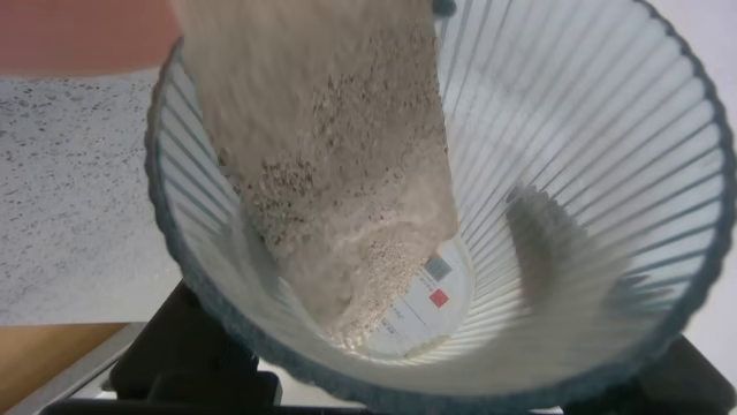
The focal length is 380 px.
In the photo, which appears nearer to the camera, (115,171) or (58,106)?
(58,106)

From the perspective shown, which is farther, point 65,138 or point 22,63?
point 65,138

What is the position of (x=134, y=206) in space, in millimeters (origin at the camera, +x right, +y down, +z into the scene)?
(-199, -4, 318)

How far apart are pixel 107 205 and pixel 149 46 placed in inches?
9.50

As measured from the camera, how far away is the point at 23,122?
0.576 feet

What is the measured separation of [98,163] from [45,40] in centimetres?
18.7

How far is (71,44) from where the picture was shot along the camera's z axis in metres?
0.08

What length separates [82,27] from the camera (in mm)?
86

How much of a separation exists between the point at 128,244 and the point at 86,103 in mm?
226

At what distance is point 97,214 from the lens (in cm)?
28.9

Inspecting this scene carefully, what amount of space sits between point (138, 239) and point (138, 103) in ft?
0.69

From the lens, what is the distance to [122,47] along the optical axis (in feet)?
0.30

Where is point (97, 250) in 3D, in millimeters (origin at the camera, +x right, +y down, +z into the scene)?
(-246, 36, 339)

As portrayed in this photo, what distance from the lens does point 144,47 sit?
0.317 feet

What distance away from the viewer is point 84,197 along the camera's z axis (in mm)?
258

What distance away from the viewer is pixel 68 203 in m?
0.25

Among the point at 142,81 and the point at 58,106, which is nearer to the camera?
the point at 58,106
